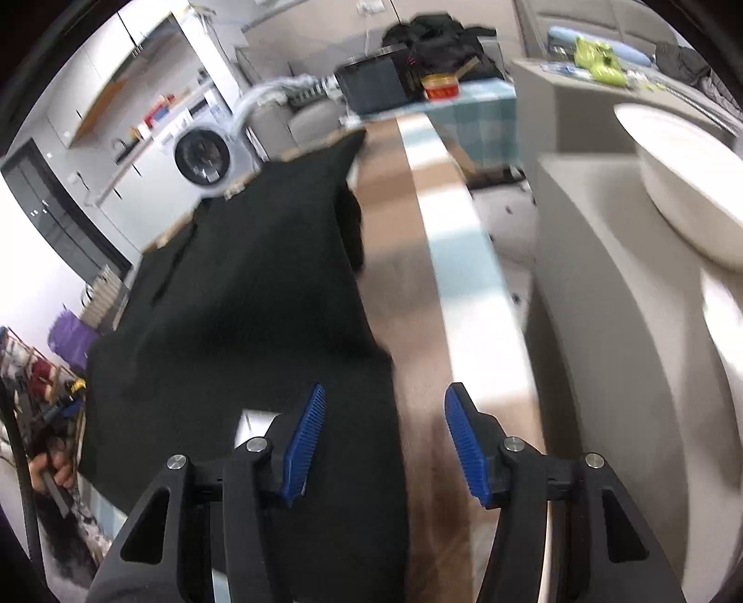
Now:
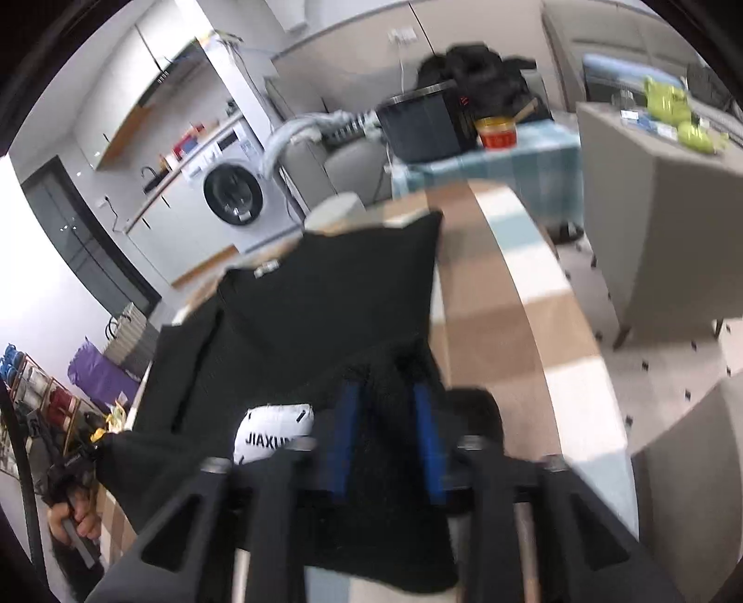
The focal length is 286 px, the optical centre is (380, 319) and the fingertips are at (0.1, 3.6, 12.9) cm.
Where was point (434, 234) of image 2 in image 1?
[358, 142]
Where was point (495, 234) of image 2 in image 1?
[402, 141]
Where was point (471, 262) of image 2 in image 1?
[382, 160]
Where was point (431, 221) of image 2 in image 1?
[357, 135]
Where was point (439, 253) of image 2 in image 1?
[360, 156]
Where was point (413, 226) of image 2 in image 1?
[343, 139]
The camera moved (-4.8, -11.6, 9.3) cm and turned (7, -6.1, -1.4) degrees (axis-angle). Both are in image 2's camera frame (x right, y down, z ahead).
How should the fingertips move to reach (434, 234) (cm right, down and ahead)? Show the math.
In image 1: (358, 142)
Lens distortion: too large to triangulate
Depth by eye ~ 29.9 cm
Right of the camera ~ 5.9 cm
Down from the camera ~ -9.3 cm
From the fingertips = (right, down, depth) - fingertips = (5.9, -9.3, 29.9) - (0.1, 3.6, 12.9) = (5.8, -12.9, 17.0) cm
Between the fingers? no
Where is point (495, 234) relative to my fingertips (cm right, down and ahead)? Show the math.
In image 1: (402, 141)
Lens distortion: too large to triangulate
Depth by eye ~ 26.9 cm
Right of the camera ~ 11.9 cm
Down from the camera ~ -8.8 cm
From the fingertips = (right, down, depth) - fingertips = (11.9, -8.8, 26.9) - (0.1, 3.6, 12.9) = (11.8, -12.4, 14.0) cm
Between the fingers? no
